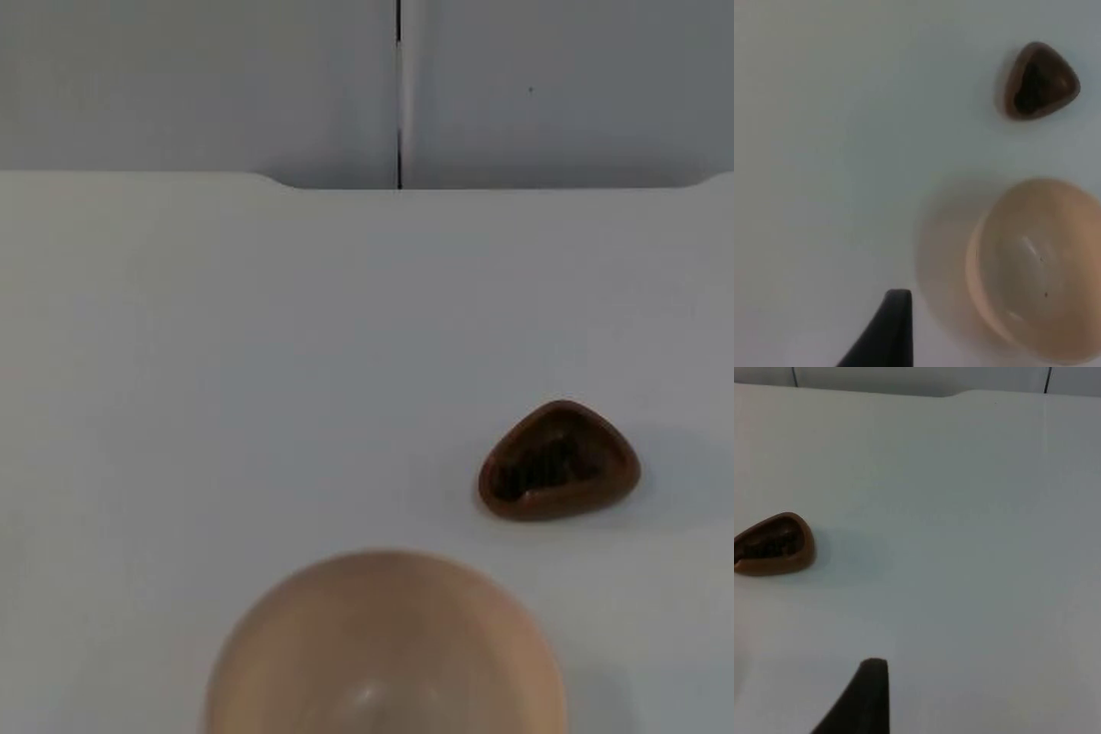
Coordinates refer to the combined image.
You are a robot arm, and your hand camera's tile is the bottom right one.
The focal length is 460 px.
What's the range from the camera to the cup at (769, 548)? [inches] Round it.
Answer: 20 inches
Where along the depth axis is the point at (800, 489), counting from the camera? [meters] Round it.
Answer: 0.58 meters
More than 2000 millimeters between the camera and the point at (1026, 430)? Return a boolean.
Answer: false
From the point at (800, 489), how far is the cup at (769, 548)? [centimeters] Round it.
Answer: 11 centimeters
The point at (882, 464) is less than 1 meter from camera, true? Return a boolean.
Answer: true
